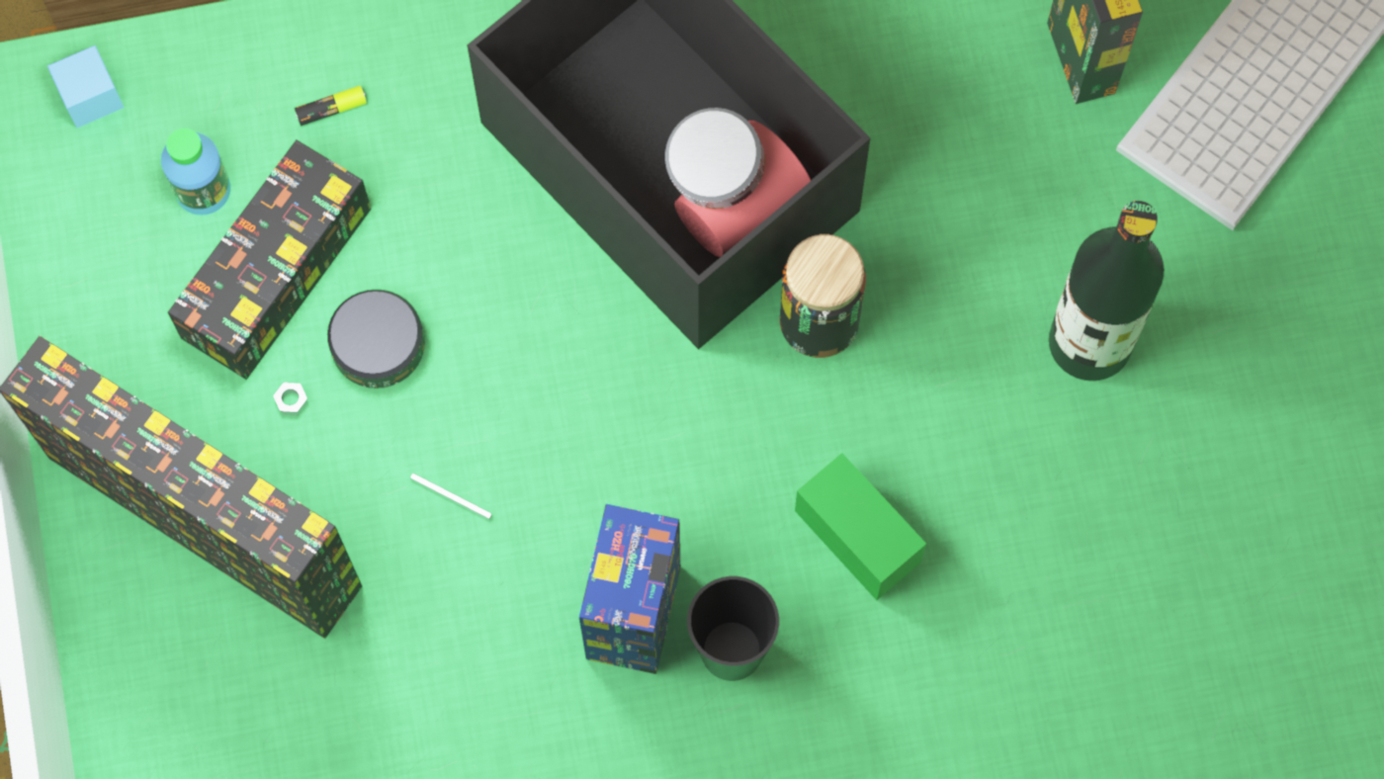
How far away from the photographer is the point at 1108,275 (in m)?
2.38

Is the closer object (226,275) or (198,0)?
(226,275)

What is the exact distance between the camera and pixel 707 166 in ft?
8.27

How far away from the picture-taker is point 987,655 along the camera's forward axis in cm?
250.6

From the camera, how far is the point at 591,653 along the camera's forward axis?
8.132 ft

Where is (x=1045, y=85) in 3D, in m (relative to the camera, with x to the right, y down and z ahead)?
(0.328, -0.283, 2.676)

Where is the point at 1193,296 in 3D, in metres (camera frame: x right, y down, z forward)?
(0.455, -0.085, 2.610)

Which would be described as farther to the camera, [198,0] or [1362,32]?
[198,0]

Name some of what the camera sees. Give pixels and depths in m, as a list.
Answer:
- keyboard (1250, 98): 2.653 m
- box (1093, 43): 2.544 m

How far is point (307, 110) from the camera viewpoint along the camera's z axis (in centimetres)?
265.0

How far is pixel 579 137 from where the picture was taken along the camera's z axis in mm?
2657

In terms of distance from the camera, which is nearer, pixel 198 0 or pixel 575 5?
pixel 575 5

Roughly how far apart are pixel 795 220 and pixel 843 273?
6.8 cm

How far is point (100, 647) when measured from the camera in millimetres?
2510

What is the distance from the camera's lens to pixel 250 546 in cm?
233.2

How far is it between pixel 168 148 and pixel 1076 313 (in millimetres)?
809

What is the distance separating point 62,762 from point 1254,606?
1035 mm
